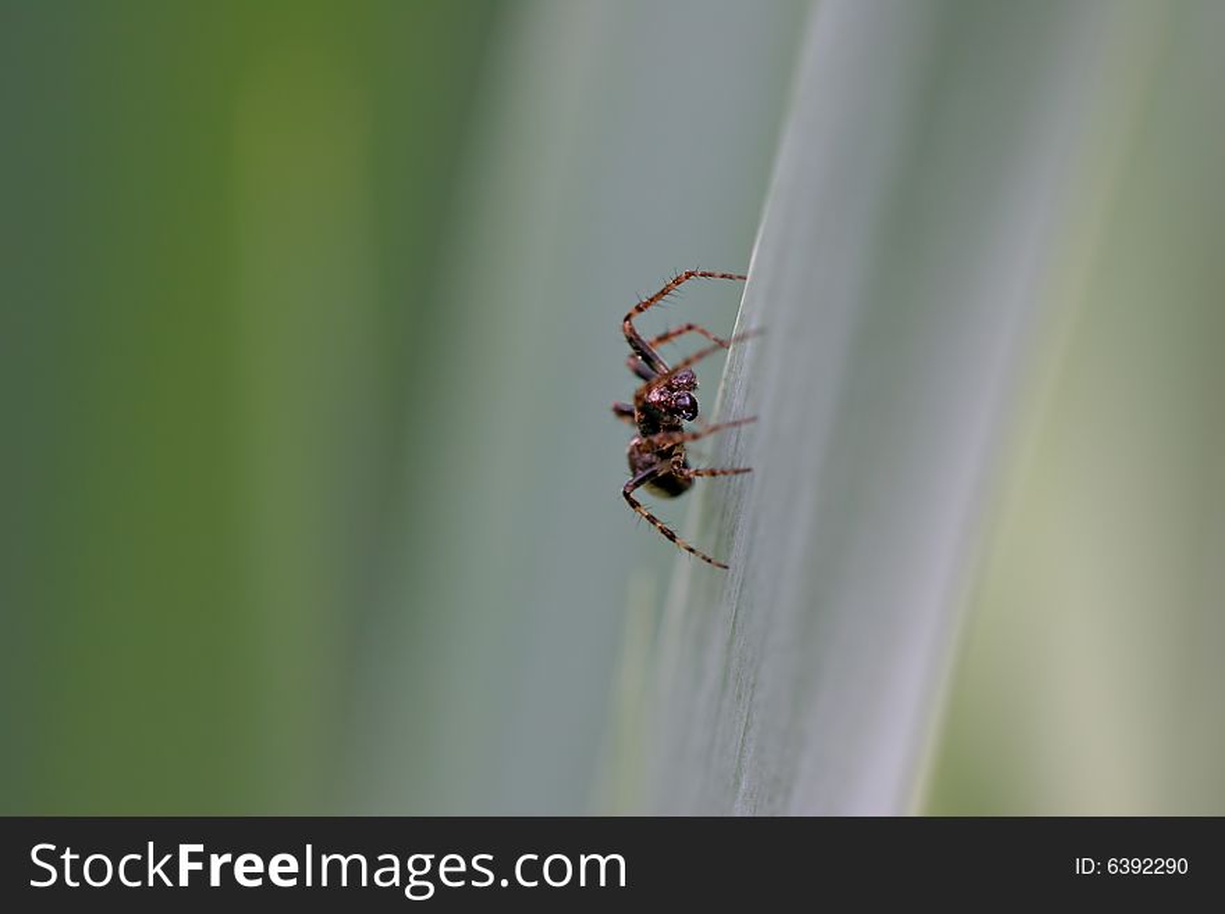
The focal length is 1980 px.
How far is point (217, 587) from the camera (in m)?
0.065
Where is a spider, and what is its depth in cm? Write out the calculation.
Pixel: (668, 409)
Opposite edges: (663, 534), (677, 276)
Size in pixels = sqrt((677 - 663)^2 + (534 - 276)^2) = 258 px
Physical size: about 1.1 cm
Depth = focal length * physical size / size in pixels = 1980 * 1.1 / 258 = 8.4 cm
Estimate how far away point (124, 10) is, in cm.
5.9
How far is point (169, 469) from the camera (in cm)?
6.3
